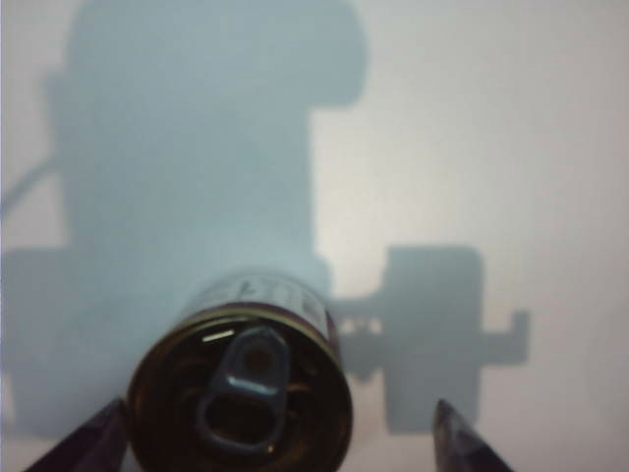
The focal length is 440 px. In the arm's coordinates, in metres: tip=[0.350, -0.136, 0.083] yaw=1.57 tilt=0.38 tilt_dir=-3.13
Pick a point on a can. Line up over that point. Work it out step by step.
Can: at (241, 388)
Spot straight below the gripper: (282, 399)
Offset right in the picture: about -0.009 m
Offset up in the picture: about 0.002 m
Picture right, in the arm's axes = (cos(yaw), sin(yaw)) = (cos(1.57), sin(1.57)) = (0.001, 1.000)
Picture up, in the arm's axes = (-sin(yaw), cos(yaw)) = (-1.000, 0.001)
Move = offset right * picture right + offset up * picture up = -0.009 * (0.001, 1.000) + 0.002 * (-1.000, 0.001) = (-0.002, -0.009) m
Goal = tip + move = (0.350, -0.136) + (-0.002, -0.009) = (0.348, -0.145) m
Length of the move = sqrt((-0.002)^2 + (-0.009)^2) = 0.009 m
Lined up to begin with (within 0.02 m)? 0.009 < 0.02, so yes
